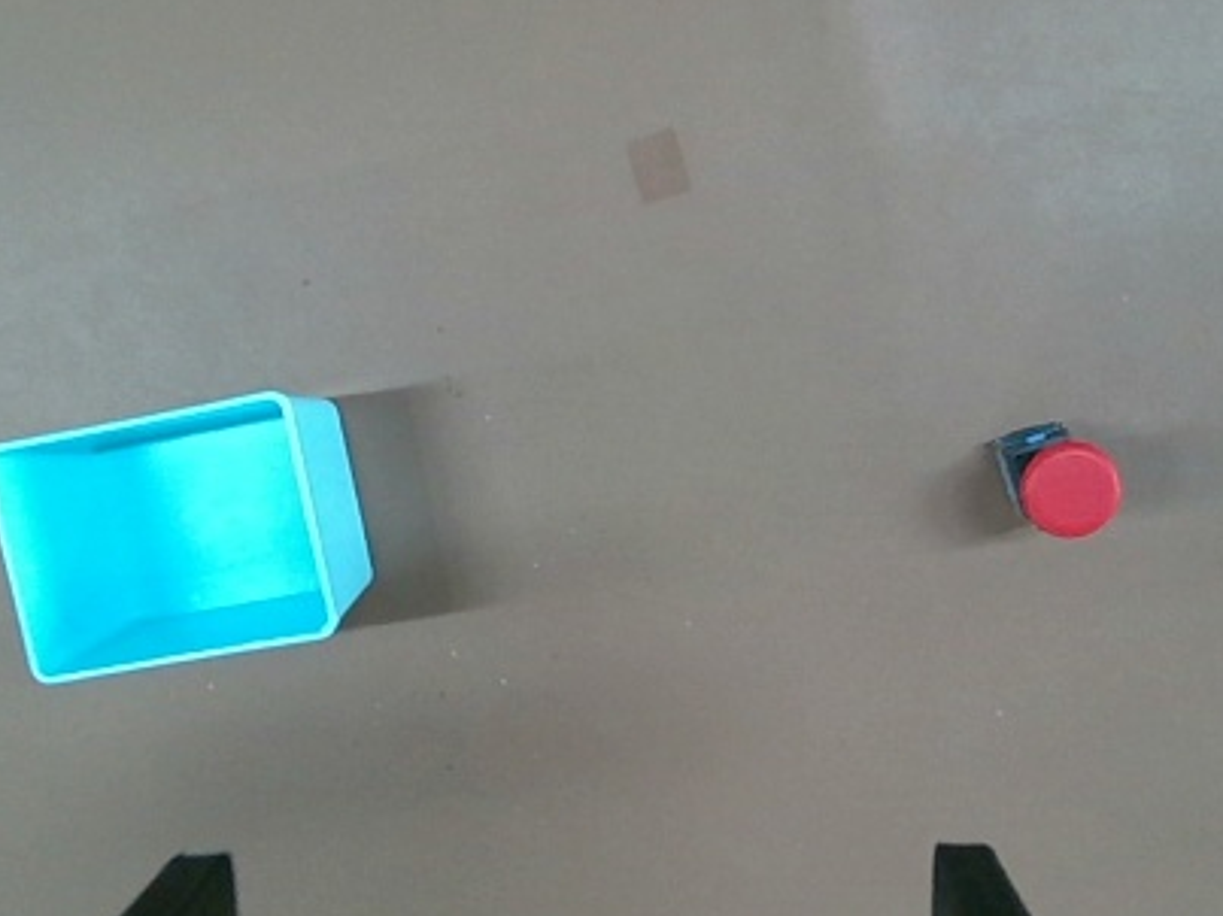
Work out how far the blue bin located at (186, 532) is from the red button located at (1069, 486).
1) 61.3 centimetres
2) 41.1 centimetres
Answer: 2)
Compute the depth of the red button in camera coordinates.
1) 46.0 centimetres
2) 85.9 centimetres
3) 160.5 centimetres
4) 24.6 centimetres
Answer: 1)
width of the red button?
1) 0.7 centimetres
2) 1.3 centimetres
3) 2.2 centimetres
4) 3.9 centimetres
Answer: 4)
